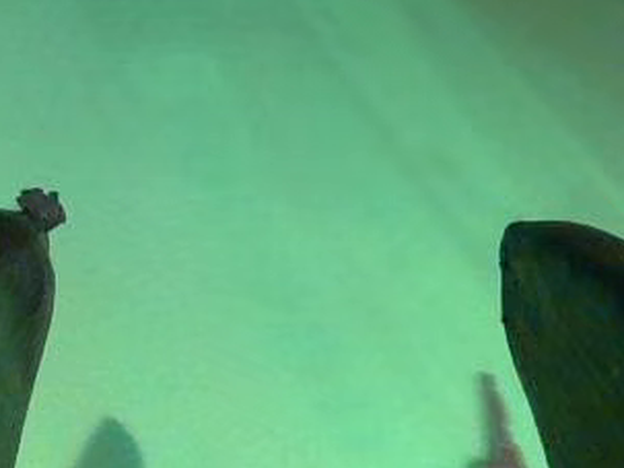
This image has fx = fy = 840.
- Depth to the point at column 295, row 363, please. [cm] Round it.
= 27
- Depth to the point at column 390, row 174, please. [cm] Round it.
= 36
- Depth to the point at column 17, row 260, please. [cm] Round it.
= 9
- Depth to the point at column 19, row 217, please. [cm] Round it.
= 9
- Depth to the point at column 592, row 351, please. [cm] Round it.
= 8
- Depth to the point at column 106, row 71, please. [cm] Round it.
= 33
- depth from camera for the point at column 305, row 256
[cm] Round it.
= 30
- Estimate the distance that separates the point at column 295, row 363 and the point at column 305, row 256. [cm] Round it.
= 5
